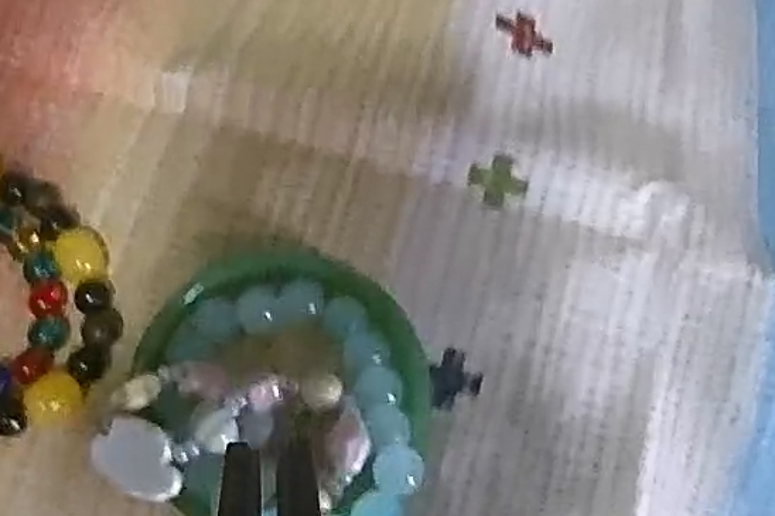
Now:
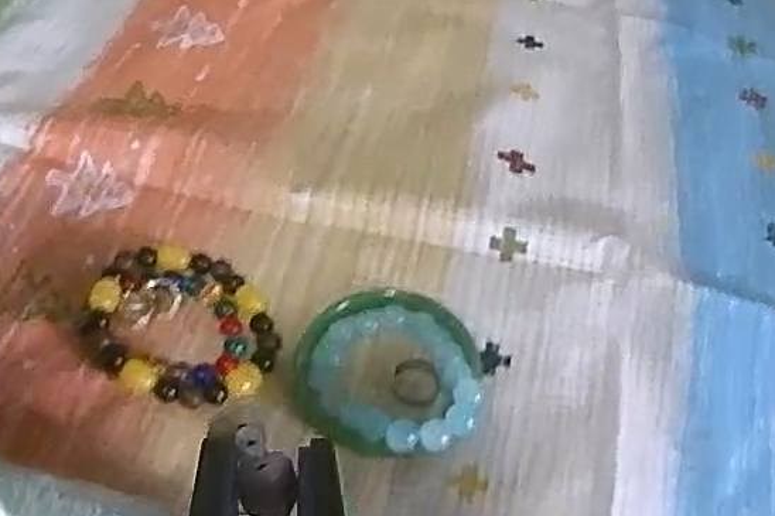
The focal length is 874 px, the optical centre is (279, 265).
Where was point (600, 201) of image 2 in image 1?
[646, 111]
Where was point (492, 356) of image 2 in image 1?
[452, 375]
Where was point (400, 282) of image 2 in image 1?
[319, 234]
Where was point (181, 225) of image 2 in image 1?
out of view
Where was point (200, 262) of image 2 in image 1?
[12, 186]
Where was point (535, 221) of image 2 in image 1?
[546, 144]
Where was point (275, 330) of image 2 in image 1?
[112, 307]
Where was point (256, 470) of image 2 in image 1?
moved
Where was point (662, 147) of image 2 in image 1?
[740, 29]
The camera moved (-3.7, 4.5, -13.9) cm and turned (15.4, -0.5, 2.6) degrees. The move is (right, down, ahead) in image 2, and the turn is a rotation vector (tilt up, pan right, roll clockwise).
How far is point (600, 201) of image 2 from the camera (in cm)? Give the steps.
In image 1: (646, 111)
Lens distortion: too large to triangulate
Depth by eye ≈ 38.8 cm
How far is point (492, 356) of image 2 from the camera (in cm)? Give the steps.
In image 1: (452, 375)
Lens distortion: small
With the camera's turn undone = (452, 375) rotated by (-15.4, 0.5, -2.6) degrees = (484, 620)
Shift in y = 620 - 356 = 264 px
Pixels from centre = 620 - 265 = 355 px
Depth = (focal length * move down - pixels from centre * move ahead) / shift = (874 * 4.5 - 355 * (-13.9)) / 264 = (3933 - (-4934.5)) / 264 = 8867.5 / 264 = 33.6 cm
